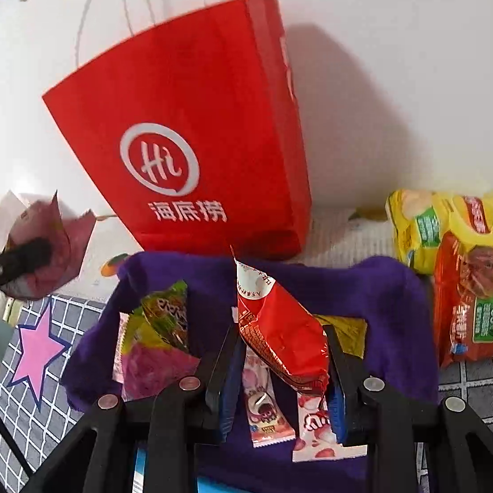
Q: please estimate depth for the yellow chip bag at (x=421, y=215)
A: about 0.261 meters
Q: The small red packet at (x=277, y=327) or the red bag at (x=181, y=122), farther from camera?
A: the red bag
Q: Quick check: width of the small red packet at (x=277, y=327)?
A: about 0.025 meters
